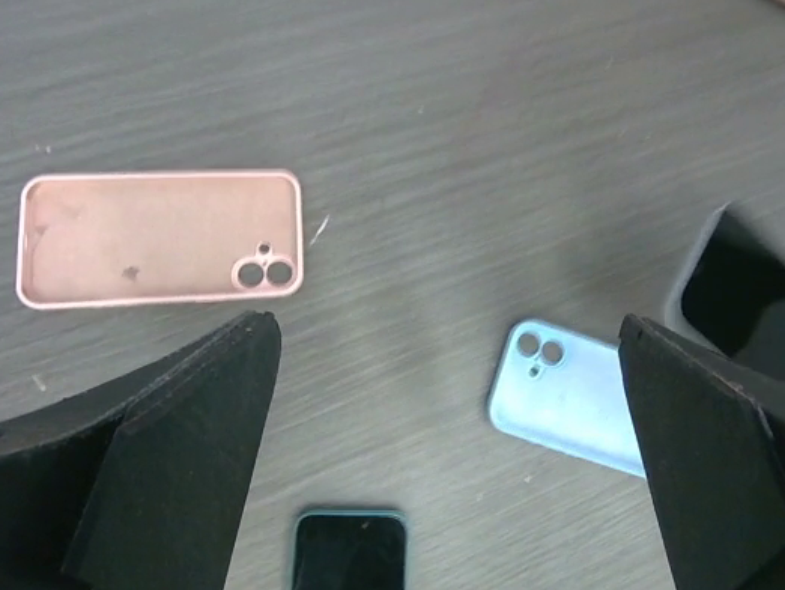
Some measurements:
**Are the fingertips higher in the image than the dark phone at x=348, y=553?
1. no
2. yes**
2

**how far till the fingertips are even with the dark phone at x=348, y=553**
0.3 in.

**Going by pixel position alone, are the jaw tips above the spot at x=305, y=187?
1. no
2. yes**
1

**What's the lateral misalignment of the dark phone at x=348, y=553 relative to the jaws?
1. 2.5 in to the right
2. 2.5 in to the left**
2

